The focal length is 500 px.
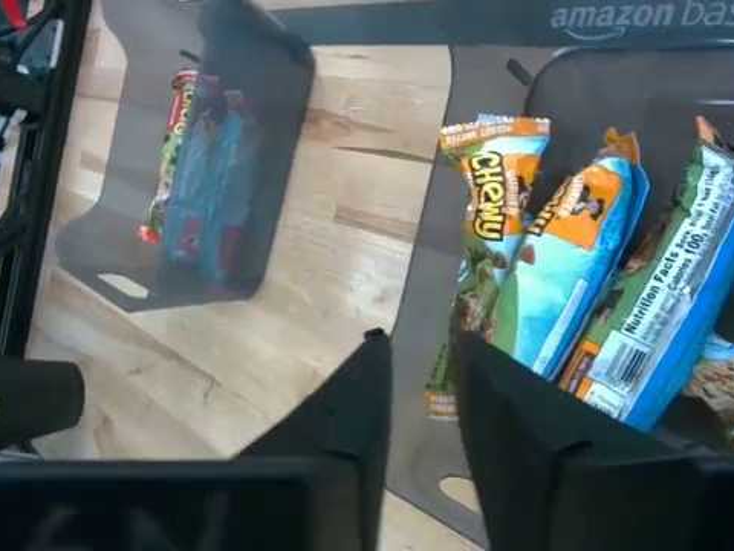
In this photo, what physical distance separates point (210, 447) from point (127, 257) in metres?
0.150

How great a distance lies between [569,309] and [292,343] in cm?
18.8

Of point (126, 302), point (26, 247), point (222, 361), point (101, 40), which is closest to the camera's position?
point (126, 302)

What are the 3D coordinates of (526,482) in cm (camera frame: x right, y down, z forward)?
(2.2, 2.9, 6.9)

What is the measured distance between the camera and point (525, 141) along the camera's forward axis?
18.5 cm

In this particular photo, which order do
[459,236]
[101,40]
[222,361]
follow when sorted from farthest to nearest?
[101,40], [222,361], [459,236]

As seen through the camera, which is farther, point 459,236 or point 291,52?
point 291,52

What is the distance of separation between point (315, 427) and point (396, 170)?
0.742 feet

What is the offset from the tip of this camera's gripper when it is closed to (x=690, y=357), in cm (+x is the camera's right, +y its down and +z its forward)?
(9.1, 0.9, 4.9)

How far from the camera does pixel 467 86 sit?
0.829ft

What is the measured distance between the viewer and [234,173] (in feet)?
0.998

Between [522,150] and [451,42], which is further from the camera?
[451,42]

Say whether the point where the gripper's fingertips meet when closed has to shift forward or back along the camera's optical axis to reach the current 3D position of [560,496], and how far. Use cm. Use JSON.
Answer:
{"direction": "back", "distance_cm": 4.9}

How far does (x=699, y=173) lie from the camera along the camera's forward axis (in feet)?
0.512

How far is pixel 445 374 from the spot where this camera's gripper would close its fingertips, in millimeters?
98

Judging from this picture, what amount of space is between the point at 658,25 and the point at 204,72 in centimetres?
21.7

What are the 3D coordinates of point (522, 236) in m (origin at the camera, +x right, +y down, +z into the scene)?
(0.059, -0.015, 0.187)

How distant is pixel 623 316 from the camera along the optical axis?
16.5 centimetres

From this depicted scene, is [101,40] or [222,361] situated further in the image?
[101,40]

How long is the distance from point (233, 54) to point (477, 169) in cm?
16.8

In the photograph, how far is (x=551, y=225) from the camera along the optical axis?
0.179 metres

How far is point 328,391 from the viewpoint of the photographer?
0.076 metres

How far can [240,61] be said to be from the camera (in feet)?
0.926

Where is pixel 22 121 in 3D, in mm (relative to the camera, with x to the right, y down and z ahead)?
(-373, -167, 549)

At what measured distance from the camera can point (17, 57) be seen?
530mm

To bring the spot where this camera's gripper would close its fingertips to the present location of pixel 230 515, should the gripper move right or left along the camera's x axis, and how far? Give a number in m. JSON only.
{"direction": "left", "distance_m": 0.024}

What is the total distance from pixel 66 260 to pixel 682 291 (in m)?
0.363
